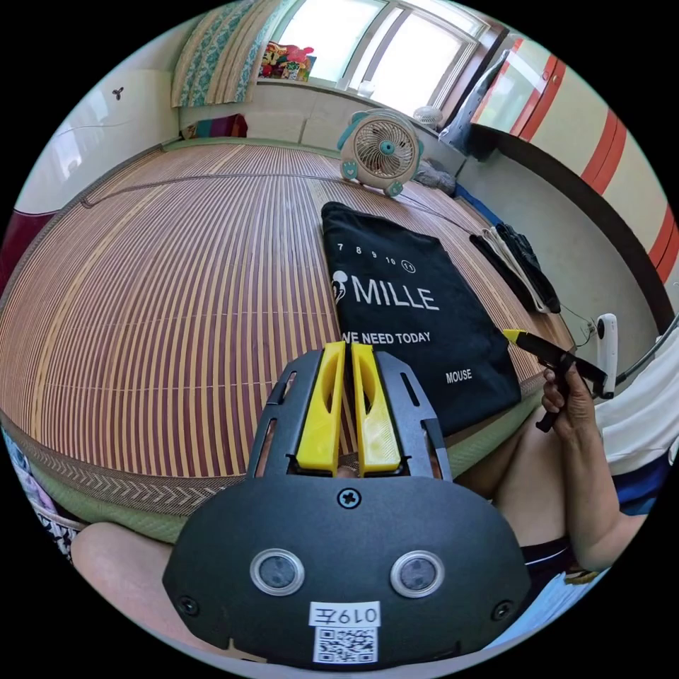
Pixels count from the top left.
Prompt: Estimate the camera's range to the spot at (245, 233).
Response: roughly 0.302 m

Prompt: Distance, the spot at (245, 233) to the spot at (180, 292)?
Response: roughly 0.164 m

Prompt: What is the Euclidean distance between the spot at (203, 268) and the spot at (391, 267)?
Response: roughly 0.316 m

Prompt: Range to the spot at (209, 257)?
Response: roughly 0.254 m

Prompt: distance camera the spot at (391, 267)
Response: roughly 0.347 m

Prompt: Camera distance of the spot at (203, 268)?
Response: roughly 0.241 m

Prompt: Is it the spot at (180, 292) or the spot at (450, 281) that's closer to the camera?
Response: the spot at (180, 292)

